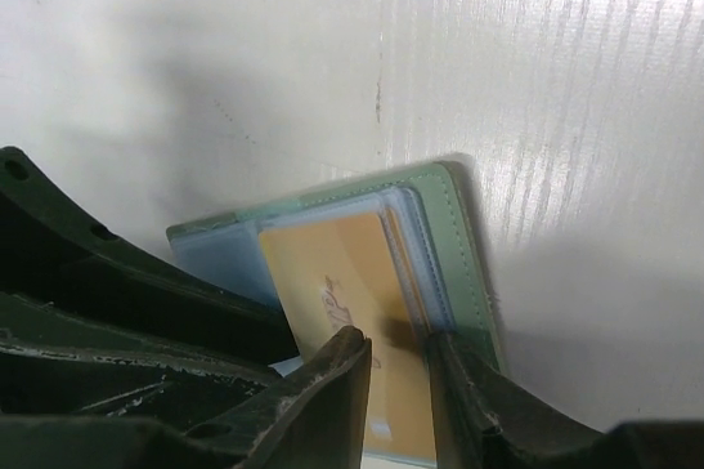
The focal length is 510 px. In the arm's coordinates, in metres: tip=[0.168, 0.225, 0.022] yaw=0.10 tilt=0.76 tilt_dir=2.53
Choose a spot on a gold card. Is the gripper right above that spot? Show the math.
Gold card: at (332, 272)
Going straight down, the gripper lands at: (415, 328)
Offset right in the image: about -0.031 m
Offset up in the image: about 0.012 m
Image right, in the arm's axes = (cos(yaw), sin(yaw)) = (cos(0.10), sin(0.10)) = (0.995, 0.100)
Image up, in the arm's axes = (-sin(yaw), cos(yaw)) = (-0.100, 0.995)
Move = offset right * image right + offset up * image up = -0.031 * (0.995, 0.100) + 0.012 * (-0.100, 0.995) = (-0.032, 0.009) m
New position = tip + move = (0.168, 0.225) + (-0.032, 0.009) = (0.136, 0.234) m
Distance to move = sqrt((-0.032)^2 + 0.009^2) = 0.033 m
Lined up (within 0.02 m)? 0.033 >= 0.02, so no
